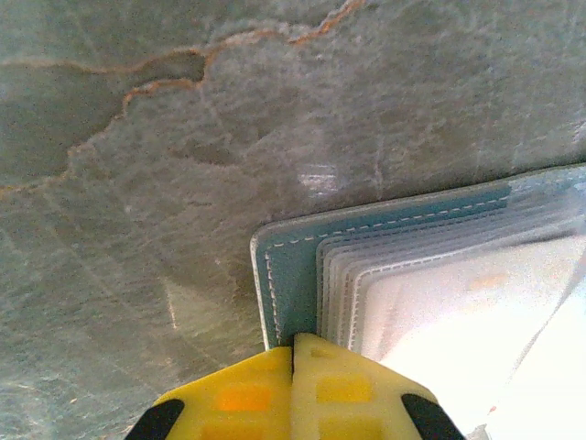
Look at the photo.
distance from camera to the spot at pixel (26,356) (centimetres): 7.4
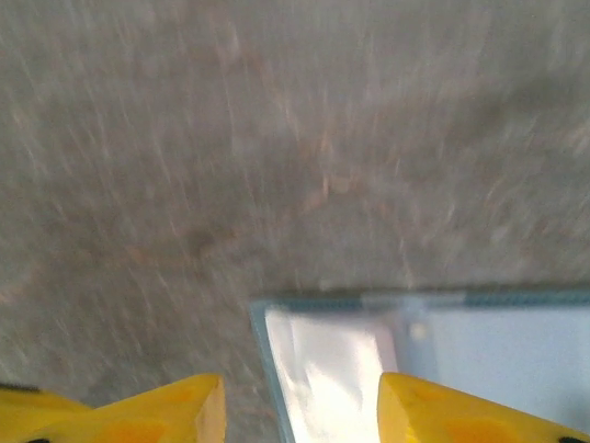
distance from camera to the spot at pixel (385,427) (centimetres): 8.5
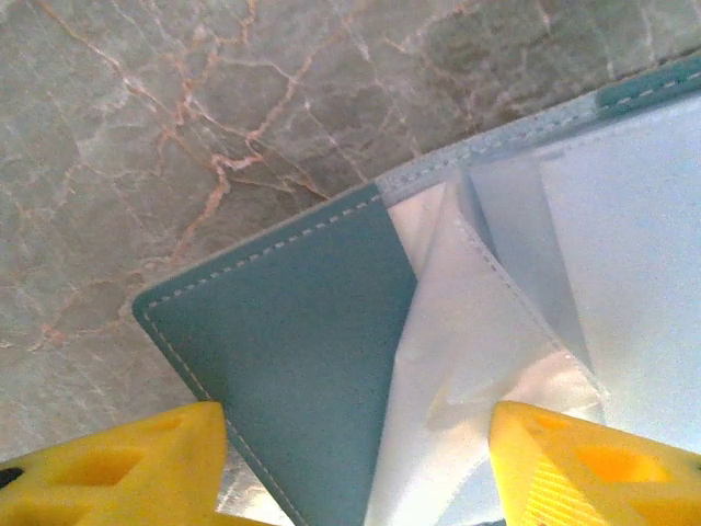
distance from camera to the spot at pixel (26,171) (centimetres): 13.1
